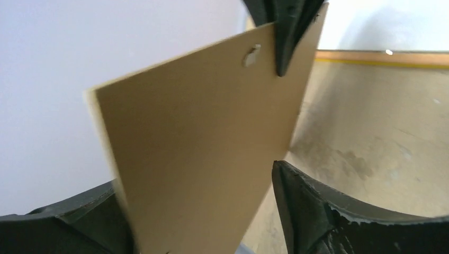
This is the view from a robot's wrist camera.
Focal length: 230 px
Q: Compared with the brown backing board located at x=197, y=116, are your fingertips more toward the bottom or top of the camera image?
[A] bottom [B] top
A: [A]
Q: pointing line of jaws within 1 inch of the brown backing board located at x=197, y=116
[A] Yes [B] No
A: [B]
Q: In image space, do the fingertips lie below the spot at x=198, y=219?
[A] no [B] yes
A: [A]
